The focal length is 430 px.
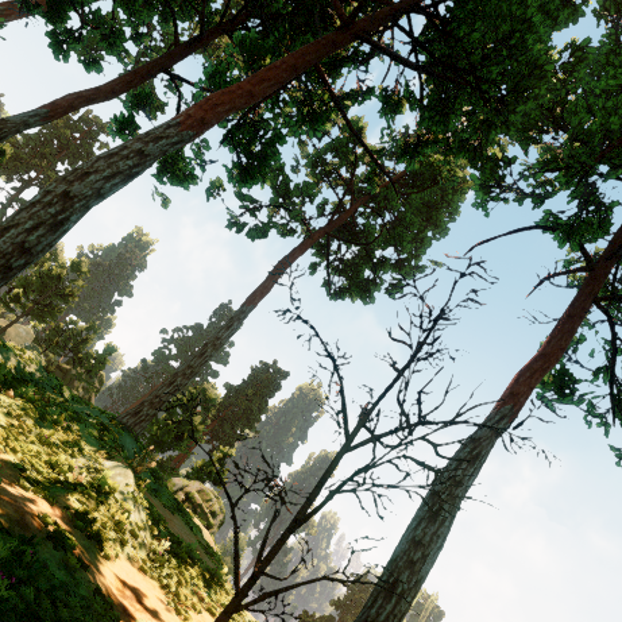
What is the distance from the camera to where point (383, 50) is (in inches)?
514

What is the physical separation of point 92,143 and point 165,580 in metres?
61.7

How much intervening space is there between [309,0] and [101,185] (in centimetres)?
1283

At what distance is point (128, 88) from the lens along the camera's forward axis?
17173mm

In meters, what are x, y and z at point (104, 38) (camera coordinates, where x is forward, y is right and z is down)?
(18.12, -8.56, -11.11)

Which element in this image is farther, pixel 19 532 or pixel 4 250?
pixel 4 250

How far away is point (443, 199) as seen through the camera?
84.6 feet

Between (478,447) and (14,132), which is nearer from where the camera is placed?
(478,447)

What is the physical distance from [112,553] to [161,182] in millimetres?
15689

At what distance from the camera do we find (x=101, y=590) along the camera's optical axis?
6293mm

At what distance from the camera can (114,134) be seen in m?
18.8

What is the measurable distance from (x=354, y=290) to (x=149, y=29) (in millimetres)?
31415

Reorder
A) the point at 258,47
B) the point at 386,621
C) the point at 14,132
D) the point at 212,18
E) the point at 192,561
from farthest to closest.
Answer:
1. the point at 212,18
2. the point at 14,132
3. the point at 258,47
4. the point at 192,561
5. the point at 386,621

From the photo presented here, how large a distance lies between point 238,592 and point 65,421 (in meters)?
9.64

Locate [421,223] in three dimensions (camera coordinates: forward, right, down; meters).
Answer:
(27.32, 6.64, -5.20)

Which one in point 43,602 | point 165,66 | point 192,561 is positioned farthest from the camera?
point 165,66

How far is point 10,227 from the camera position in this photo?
7.03 m

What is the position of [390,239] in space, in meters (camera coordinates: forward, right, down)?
(23.24, 4.07, -3.61)

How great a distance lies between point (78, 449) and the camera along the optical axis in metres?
11.5

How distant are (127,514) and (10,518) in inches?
156

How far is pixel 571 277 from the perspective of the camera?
19.7 metres

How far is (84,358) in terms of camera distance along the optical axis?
123ft

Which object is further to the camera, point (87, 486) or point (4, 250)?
point (87, 486)
